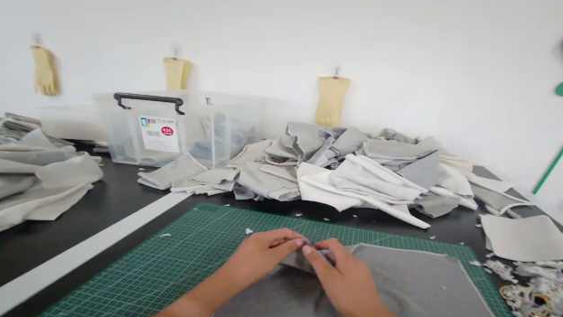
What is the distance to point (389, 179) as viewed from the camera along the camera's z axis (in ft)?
2.358

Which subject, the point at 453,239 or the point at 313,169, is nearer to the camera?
the point at 453,239

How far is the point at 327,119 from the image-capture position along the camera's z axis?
127.0 centimetres

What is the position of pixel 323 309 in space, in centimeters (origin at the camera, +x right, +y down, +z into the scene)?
(6.0, 27.8, 36.4)

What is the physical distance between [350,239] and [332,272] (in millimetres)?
203

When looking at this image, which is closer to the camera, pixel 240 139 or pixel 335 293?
pixel 335 293

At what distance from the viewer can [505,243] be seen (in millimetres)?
538

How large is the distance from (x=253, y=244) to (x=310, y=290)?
5.01 inches

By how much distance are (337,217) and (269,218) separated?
17.7cm

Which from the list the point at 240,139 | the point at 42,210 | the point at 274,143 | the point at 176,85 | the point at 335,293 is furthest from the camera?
the point at 176,85

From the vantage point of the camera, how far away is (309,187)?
69.3cm

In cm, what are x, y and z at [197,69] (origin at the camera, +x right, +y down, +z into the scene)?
(-37.8, -54.4, 137.4)

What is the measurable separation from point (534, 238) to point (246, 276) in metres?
0.632

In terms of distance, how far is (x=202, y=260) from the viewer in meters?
0.478

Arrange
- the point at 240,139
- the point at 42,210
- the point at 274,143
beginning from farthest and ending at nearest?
the point at 240,139, the point at 274,143, the point at 42,210

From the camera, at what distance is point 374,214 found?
2.265 feet

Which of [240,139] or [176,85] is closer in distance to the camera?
[240,139]

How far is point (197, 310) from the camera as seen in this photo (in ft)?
1.006

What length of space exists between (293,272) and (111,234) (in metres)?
0.357

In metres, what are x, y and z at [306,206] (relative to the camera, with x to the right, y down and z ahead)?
(0.071, 0.170, 0.727)

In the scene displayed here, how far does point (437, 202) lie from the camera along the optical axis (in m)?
0.675

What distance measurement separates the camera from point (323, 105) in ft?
4.133

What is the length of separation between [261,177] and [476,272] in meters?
0.529
